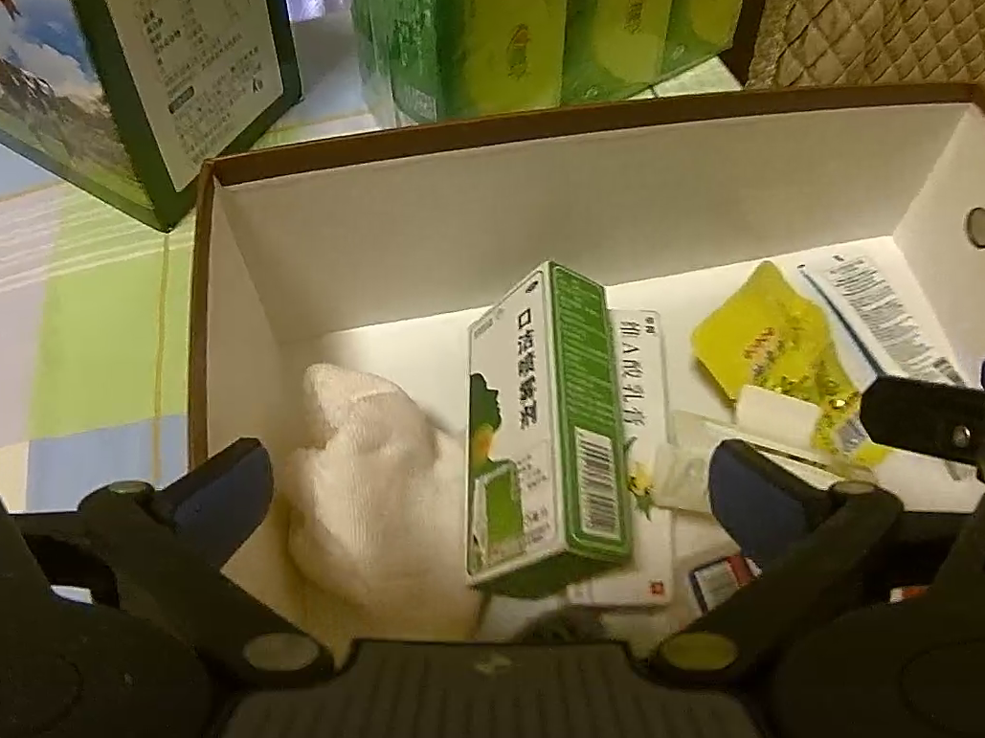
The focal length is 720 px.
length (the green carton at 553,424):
4.7 inches
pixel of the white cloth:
376,491
